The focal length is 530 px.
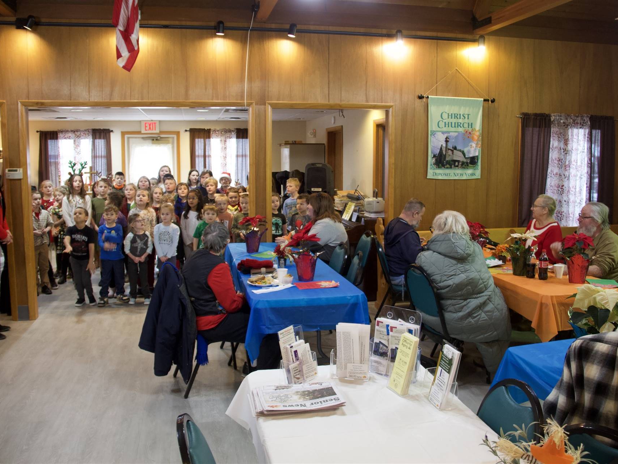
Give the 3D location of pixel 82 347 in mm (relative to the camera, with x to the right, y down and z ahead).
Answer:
(-1943, 988, 4534)

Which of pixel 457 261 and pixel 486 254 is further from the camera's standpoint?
pixel 486 254

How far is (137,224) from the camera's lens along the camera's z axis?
5.77m

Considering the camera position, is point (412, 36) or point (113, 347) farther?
point (412, 36)

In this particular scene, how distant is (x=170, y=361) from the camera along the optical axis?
3.47 m

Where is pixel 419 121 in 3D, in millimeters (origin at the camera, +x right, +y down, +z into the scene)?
(1239, -1235, 5924)

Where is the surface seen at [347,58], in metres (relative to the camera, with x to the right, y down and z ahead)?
(0.41, -1.85, 5.67)

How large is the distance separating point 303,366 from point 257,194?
364 centimetres

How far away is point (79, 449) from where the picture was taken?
2.92 m

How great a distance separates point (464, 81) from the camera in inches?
236

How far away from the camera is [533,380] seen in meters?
2.37

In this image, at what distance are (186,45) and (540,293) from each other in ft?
13.3

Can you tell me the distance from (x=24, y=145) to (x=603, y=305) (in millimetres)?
5209

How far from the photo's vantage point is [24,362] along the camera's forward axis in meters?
4.19

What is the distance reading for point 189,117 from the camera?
1235 cm

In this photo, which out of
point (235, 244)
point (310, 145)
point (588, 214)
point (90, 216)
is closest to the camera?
point (588, 214)

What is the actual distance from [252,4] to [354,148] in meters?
4.23

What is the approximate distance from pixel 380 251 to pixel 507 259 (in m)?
1.13

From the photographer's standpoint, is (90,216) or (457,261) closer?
(457,261)

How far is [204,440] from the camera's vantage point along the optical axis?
1.60m

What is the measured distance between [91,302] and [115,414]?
9.02 ft

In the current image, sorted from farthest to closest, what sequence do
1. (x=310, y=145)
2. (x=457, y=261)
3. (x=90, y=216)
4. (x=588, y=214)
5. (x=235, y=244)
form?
(x=310, y=145) > (x=90, y=216) > (x=235, y=244) > (x=588, y=214) > (x=457, y=261)

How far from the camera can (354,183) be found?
9.31 m
